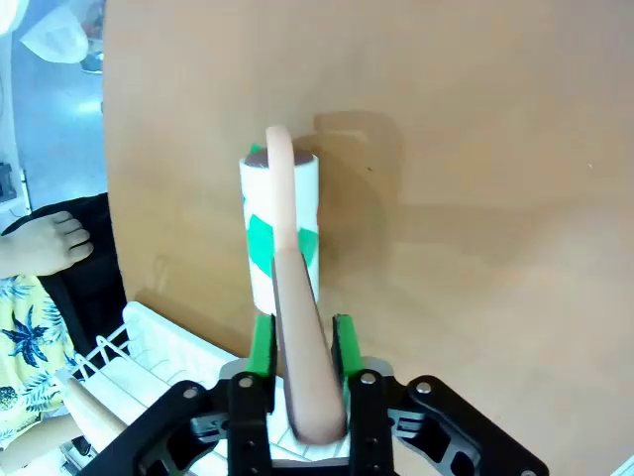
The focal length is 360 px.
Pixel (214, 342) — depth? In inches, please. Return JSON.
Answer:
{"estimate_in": 14.0}
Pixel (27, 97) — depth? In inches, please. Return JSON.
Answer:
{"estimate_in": 62.8}
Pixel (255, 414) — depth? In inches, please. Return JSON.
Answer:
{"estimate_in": 3.5}
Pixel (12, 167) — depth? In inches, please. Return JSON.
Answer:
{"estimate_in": 72.3}
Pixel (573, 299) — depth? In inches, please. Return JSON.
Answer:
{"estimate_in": 7.3}
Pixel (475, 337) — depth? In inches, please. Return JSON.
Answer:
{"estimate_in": 8.9}
